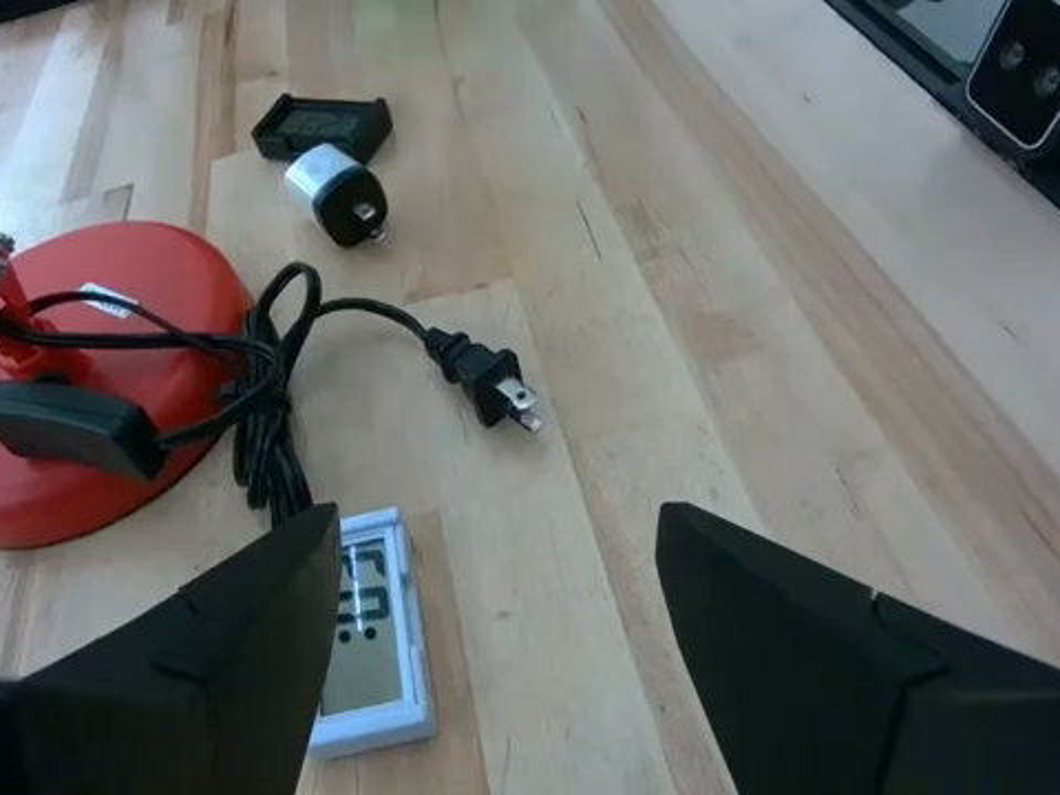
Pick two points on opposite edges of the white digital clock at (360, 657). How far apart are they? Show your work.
True size ≈ 6.1 cm
Edge pixels: (341, 526), (373, 747)
Size in the image = √((373 − 341)² + (747 − 526)²) = 223 px
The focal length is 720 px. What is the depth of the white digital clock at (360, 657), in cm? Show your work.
Depth = focal length × true size / size in the image = 720 × 6.1 / 223 = 19.7 cm
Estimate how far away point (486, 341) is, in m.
0.261
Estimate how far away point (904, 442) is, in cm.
20.6
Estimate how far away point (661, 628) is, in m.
0.189
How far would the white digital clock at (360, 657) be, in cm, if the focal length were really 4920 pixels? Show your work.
Depth = focal length × true size / size in the image = 4920 × 6.1 / 223 = 134.6 cm
